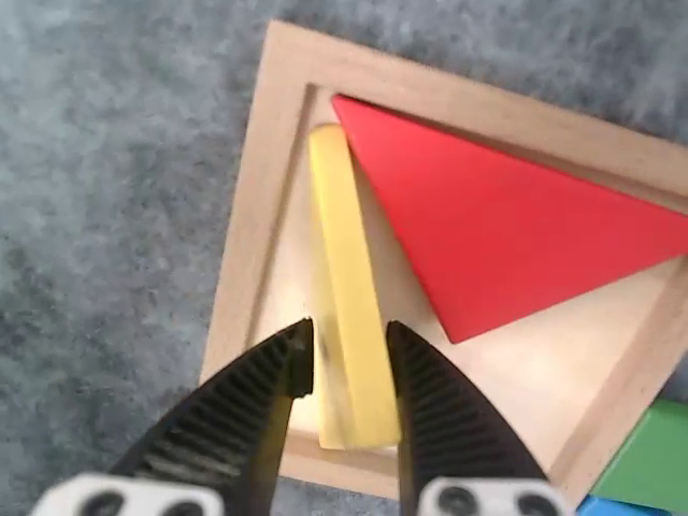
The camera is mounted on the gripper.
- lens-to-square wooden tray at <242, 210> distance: 13 cm.
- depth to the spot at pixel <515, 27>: 11 cm.
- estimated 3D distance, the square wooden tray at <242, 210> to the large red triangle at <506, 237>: 7 cm.
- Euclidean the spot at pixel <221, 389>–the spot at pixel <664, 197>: 11 cm.
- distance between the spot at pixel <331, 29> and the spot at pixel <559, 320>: 10 cm.
